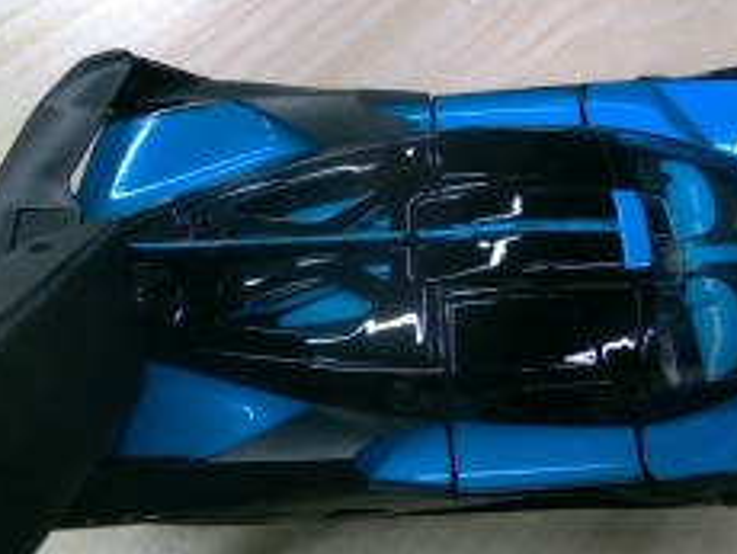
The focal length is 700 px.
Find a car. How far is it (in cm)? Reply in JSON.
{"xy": [475, 286], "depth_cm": 9.4}
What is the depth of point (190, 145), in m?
0.10
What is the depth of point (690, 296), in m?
0.09
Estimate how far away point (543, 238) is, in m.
0.10
